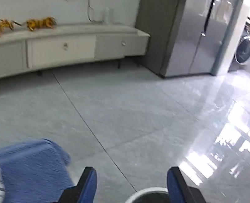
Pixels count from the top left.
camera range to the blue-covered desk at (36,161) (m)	0.33
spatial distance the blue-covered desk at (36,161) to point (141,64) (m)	1.89
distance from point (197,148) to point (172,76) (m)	1.00
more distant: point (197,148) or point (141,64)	point (141,64)
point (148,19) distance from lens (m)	1.86
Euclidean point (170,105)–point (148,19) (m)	0.97
